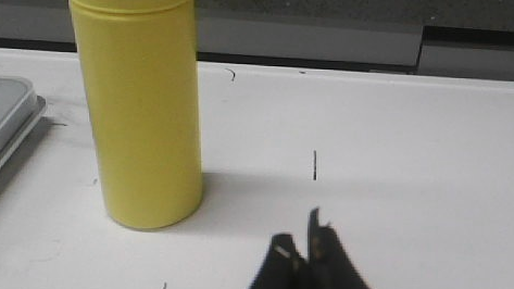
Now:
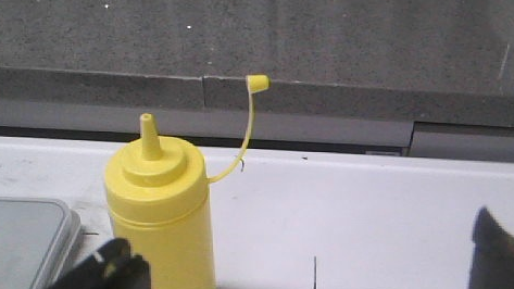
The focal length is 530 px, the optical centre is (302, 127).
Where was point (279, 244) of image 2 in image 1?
[274, 140]
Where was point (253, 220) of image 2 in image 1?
[244, 119]
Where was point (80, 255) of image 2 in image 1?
[44, 142]
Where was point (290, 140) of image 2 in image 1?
[286, 55]
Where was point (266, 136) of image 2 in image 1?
[260, 52]
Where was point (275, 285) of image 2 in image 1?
[269, 173]
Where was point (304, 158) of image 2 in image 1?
[302, 72]
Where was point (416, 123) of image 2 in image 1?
[426, 31]
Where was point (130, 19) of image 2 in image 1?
out of view
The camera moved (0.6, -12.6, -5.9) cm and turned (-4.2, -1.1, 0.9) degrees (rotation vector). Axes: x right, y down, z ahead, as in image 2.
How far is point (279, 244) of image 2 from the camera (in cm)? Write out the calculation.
Match in image 1: (274, 140)
Lens distortion: small
Without the rotation = (274, 140) rotated by (4.2, 1.1, -0.9) degrees = (284, 101)
Parallax in y = 101 - 244 = -143 px
Pixels from centre = 101 - 127 = -26 px
Depth = (focal length × move down - pixels from centre × move ahead) / parallax = (530 × (-12.6) - (-26) × (-5.9)) / (-143) = (-6678 - 153.4) / (-143) = -6831.4 / (-143) = 47.8 cm
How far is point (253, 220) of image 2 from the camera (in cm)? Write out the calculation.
Match in image 1: (244, 119)
Lens distortion: small
Without the rotation = (244, 119) rotated by (4.2, 1.1, -0.9) degrees = (254, 81)
Parallax in y = 81 - 220 = -139 px
Pixels from centre = 81 - 127 = -46 px
Depth = (focal length × move down - pixels from centre × move ahead) / parallax = (530 × (-12.6) - (-46) × (-5.9)) / (-139) = (-6678 - 271.4) / (-139) = -6949.4 / (-139) = 50.0 cm
